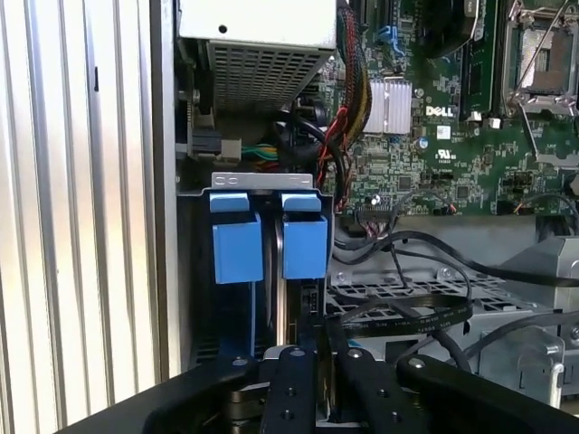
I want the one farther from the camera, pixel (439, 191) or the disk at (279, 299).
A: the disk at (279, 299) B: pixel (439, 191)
B
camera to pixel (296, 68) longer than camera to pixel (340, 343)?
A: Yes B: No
A
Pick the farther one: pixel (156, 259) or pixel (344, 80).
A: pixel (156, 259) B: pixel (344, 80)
B
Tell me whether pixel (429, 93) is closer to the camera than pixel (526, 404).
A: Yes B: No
B
